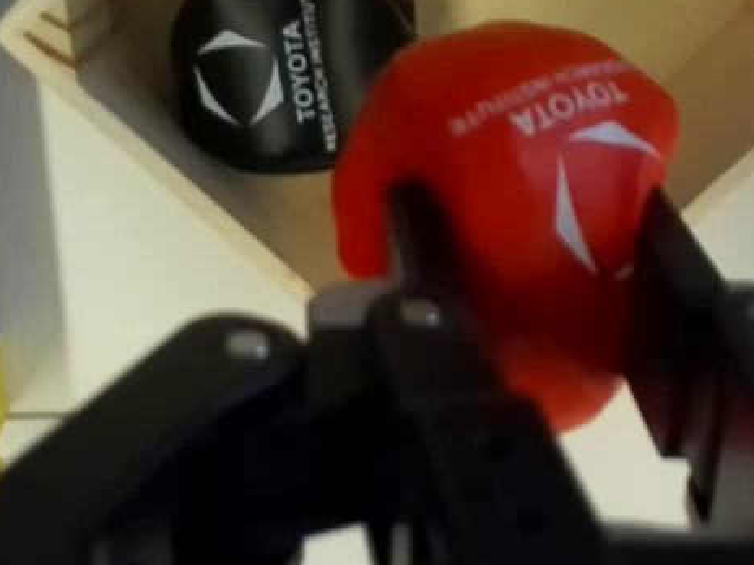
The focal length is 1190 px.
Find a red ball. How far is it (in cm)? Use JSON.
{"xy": [530, 142], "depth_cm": 15.3}
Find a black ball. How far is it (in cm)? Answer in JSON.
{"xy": [280, 62], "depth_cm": 23.5}
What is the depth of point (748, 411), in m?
0.117
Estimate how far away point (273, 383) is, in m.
0.118
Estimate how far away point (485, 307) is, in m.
0.153
